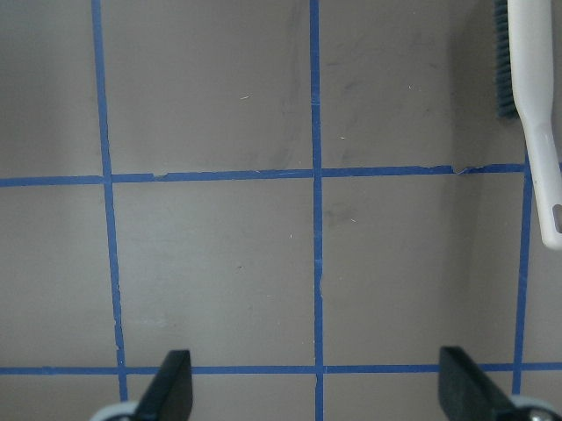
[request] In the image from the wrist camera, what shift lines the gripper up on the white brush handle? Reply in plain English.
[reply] The horizontal and vertical correction to target the white brush handle is 22.0 cm to the right and 21.8 cm up.
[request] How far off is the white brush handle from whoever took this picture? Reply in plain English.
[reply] The distance between the lens and the white brush handle is 38.4 cm.
